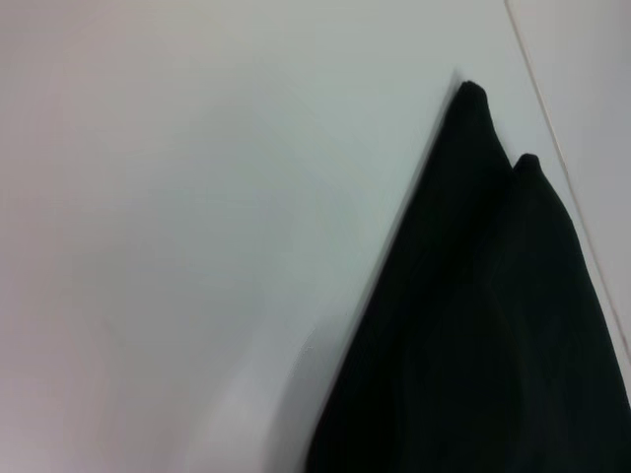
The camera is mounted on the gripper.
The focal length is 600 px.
Between the point at (x=185, y=65) and the point at (x=583, y=183), the one closer to the camera is the point at (x=185, y=65).
The point at (x=345, y=134) and the point at (x=185, y=65) sit about 6.7 cm from each other.
From the lens, the point at (x=542, y=269) is about 28.6 cm away.
Measured point to point, the point at (x=583, y=183) and the point at (x=560, y=318) are 12.9 cm apart.
The point at (x=560, y=318) is at a depth of 30.9 cm.
Seen from the camera, the point at (x=345, y=134) lies at a depth of 20.4 cm.
